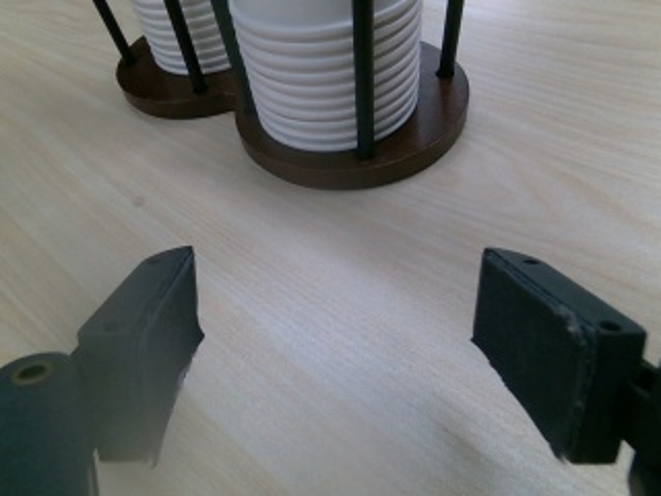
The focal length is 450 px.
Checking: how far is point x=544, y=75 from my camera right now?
21.9 cm, roughly.
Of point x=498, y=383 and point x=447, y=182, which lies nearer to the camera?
Point x=498, y=383, by the look of it.
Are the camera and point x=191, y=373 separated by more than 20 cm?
No
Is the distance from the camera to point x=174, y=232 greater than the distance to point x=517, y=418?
Yes
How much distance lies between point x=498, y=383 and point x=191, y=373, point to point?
Roughly 9.5 cm in a straight line.
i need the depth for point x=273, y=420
It's 13.3 cm away.
